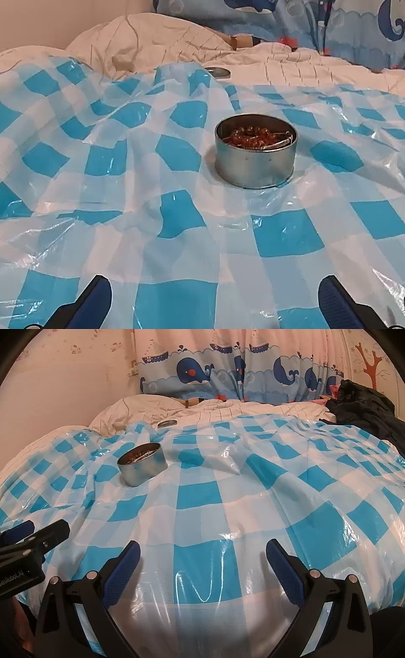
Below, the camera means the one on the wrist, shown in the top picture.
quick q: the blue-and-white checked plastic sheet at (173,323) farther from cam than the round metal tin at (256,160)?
No.

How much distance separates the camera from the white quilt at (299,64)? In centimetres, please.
81.7 centimetres.

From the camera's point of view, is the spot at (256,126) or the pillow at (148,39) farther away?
The pillow at (148,39).

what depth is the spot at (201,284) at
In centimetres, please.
13.9 centimetres.

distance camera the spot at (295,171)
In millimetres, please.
298 millimetres.

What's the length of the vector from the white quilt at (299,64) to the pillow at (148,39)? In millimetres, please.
549 millimetres.

